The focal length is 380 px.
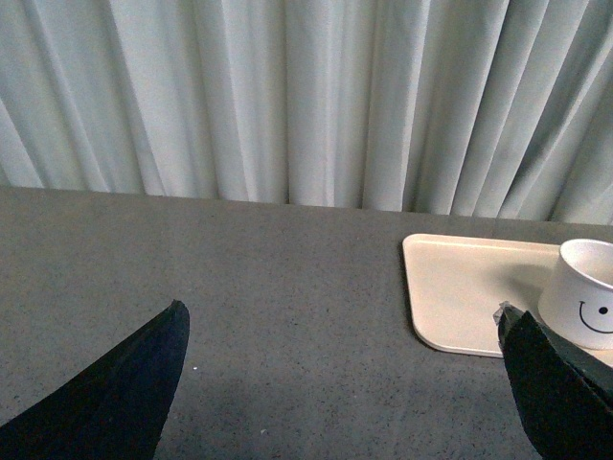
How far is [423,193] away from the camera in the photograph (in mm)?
659

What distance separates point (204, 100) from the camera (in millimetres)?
615

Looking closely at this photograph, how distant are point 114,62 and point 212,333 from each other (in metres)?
0.445

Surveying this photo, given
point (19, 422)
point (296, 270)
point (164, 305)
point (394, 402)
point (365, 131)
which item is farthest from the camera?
point (365, 131)

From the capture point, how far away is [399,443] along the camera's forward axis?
31.1 cm

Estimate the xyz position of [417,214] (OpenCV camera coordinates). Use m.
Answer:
(0.196, -0.038, 0.673)

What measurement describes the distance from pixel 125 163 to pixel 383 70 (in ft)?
1.563

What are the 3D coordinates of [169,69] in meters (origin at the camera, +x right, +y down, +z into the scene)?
(-0.215, -0.261, 0.596)

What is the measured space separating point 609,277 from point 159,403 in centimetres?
47.5

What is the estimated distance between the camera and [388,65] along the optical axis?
21.01 inches

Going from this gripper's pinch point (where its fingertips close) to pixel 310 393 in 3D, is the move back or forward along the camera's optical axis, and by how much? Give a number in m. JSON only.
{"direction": "forward", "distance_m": 0.248}

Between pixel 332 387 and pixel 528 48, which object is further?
pixel 528 48

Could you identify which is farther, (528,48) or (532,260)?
(532,260)

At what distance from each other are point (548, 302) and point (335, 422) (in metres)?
0.268

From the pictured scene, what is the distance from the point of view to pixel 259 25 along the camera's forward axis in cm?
54.8

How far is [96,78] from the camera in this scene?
60.9 centimetres

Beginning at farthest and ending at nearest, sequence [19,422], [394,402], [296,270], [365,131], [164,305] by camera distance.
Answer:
[365,131], [296,270], [164,305], [394,402], [19,422]

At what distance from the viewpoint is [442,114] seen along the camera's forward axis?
1.869 ft

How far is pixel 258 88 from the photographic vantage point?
1.966 feet

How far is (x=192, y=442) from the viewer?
30.9 cm

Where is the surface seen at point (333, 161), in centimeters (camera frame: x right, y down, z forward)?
(4.7, -12.5, 64.6)

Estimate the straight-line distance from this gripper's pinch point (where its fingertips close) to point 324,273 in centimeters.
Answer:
40.9

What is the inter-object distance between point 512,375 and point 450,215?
2.020 feet

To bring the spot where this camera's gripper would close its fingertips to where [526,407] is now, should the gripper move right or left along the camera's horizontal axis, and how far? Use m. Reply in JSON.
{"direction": "right", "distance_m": 0.042}

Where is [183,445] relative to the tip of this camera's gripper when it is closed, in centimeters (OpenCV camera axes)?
(-10.8, 14.8, 20.5)

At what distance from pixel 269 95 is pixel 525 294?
0.466m
